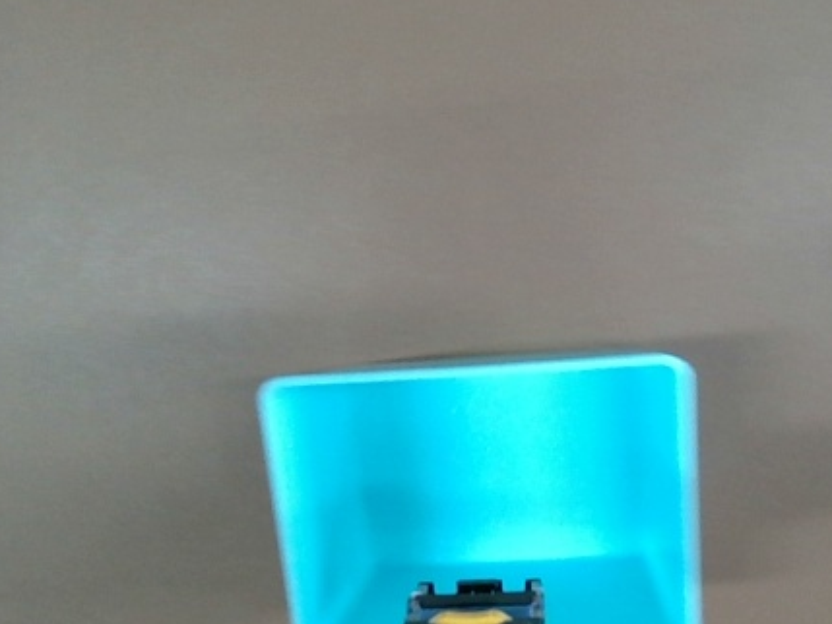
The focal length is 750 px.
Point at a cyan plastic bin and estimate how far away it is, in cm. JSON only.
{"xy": [514, 471], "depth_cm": 32.3}
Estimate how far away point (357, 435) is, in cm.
31.6
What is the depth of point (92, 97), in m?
0.303
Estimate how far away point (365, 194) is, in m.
0.305
